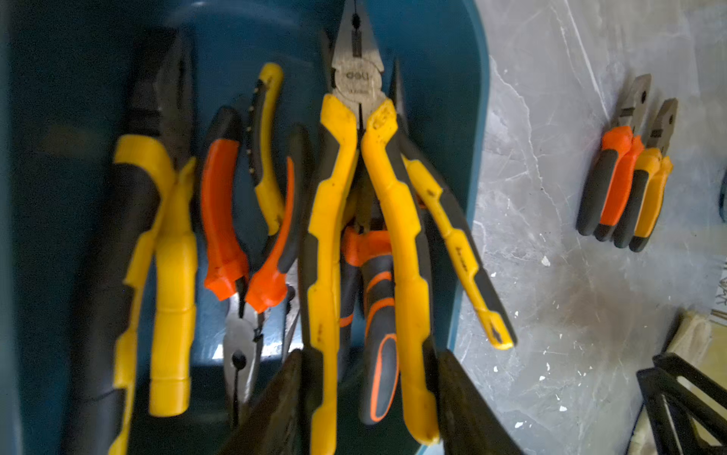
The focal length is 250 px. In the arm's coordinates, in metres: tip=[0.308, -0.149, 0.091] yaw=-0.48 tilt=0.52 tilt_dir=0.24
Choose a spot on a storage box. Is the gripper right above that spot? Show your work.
Storage box: pixel (464, 177)
Going straight down, the gripper lands at: (317, 285)
Offset right in the picture ≈ 0.055 m
Offset up in the picture ≈ 0.065 m
Picture right, in the arm's axes = (cos(yaw), sin(yaw)) = (cos(-0.48), sin(-0.48)) = (0.887, -0.462)
Picture up, in the arm's axes = (-sin(yaw), cos(yaw)) = (0.462, 0.887)
Move = offset right × picture right + offset up × picture up = 0.055 × (0.887, -0.462) + 0.065 × (0.462, 0.887) = (0.079, 0.032) m
Target = tip + move = (0.308, -0.149) + (0.079, 0.032) = (0.387, -0.117) m
Distance to move = √(0.079² + 0.032²) = 0.085 m
Lined up (within 0.02 m)? 0.085 ≥ 0.02, so no
